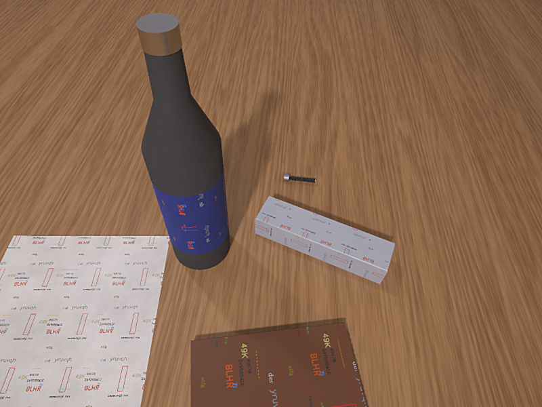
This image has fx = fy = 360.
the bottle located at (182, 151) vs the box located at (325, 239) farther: The box.
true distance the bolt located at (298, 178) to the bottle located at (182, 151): 27.7 cm.
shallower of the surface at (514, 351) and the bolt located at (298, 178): The surface at (514, 351).
